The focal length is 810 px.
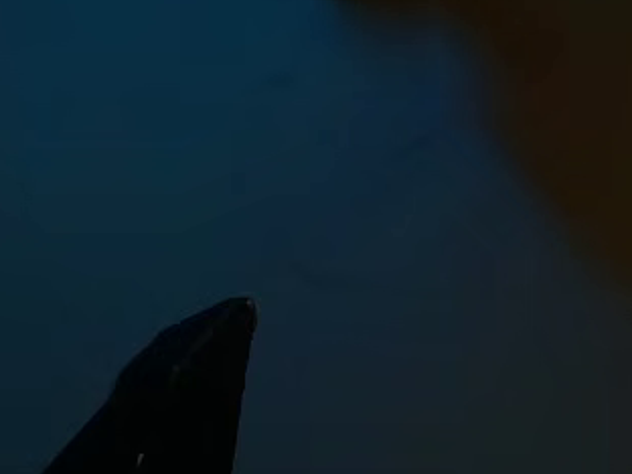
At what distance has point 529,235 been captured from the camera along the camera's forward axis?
215 mm

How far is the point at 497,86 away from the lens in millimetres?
205

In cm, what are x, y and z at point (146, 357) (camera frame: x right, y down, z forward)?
(-2.0, 1.5, 10.4)

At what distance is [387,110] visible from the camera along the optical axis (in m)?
0.198

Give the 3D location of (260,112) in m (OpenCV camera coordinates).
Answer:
(-0.012, -0.028, 0.188)

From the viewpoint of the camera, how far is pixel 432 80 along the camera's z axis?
0.655ft

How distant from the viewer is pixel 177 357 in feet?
0.308

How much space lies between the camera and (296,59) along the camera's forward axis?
189 mm

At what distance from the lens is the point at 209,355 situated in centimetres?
9.7

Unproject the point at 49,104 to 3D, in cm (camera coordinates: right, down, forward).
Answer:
(-5.4, -2.7, 17.5)

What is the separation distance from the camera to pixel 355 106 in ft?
0.640

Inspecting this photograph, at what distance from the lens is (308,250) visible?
0.196m
